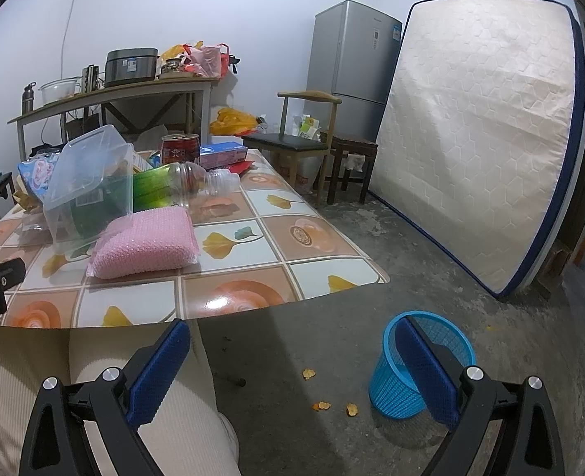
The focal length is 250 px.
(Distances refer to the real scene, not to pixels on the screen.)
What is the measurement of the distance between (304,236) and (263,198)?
0.122m

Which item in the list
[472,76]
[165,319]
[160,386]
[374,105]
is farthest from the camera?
[374,105]

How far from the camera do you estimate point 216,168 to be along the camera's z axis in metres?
0.488

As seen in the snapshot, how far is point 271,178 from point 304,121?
6.263 feet

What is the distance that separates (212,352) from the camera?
655 millimetres

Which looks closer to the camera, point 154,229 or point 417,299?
point 154,229

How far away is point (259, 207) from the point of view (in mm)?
355

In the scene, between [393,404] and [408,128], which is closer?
[393,404]

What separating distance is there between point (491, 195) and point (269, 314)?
1.254m

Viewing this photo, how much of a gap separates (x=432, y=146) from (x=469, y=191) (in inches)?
16.46

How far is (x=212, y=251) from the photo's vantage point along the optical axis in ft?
0.824

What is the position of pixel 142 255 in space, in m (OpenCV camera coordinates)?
(-0.130, 0.014, 0.192)

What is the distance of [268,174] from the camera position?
50.1 cm

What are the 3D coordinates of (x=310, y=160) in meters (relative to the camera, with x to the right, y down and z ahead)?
(0.128, -0.540, 1.710)

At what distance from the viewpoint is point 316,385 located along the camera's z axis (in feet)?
1.974

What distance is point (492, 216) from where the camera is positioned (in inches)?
40.31

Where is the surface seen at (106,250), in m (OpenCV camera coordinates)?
(-0.164, 0.009, 0.179)

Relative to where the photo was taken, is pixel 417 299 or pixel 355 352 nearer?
pixel 355 352

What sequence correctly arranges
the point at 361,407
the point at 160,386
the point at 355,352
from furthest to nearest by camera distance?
1. the point at 355,352
2. the point at 361,407
3. the point at 160,386

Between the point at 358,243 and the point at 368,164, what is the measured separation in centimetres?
65.6

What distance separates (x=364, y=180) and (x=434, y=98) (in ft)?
2.650

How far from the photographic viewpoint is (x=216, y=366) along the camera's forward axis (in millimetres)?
614

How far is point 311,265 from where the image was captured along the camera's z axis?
0.821 ft
